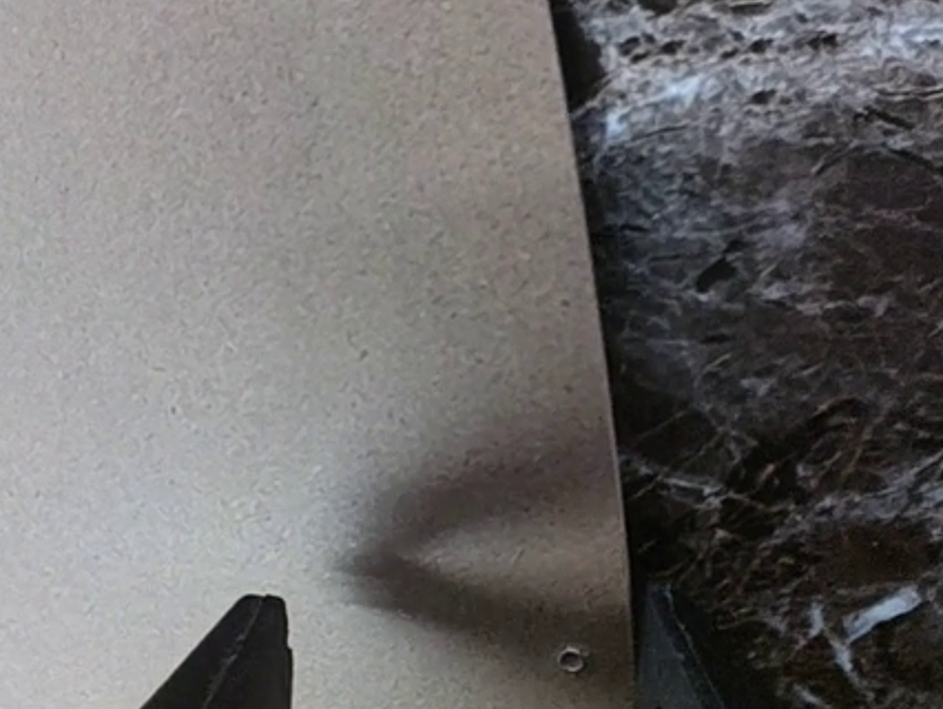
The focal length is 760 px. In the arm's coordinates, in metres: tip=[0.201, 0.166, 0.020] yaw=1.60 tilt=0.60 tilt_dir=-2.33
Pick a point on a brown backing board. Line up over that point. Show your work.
Brown backing board: pixel (180, 284)
Where the gripper would land: (479, 614)
Error right in the image ~ -0.049 m
Error up in the image ~ 0.045 m
Image right, in the arm's axes = (cos(yaw), sin(yaw)) = (cos(1.60), sin(1.60)) = (-0.029, 1.000)
Image up, in the arm's axes = (-sin(yaw), cos(yaw)) = (-1.000, -0.029)
Move = error right * image right + error up * image up = -0.049 * (-0.029, 1.000) + 0.045 * (-1.000, -0.029) = (-0.044, -0.050) m
Goal = tip + move = (0.201, 0.166) + (-0.044, -0.050) = (0.157, 0.116) m
Length of the move = sqrt((-0.044)**2 + (-0.050)**2) = 0.067 m
Lined up before moving (within 0.02 m)? 0.067 >= 0.02, so no
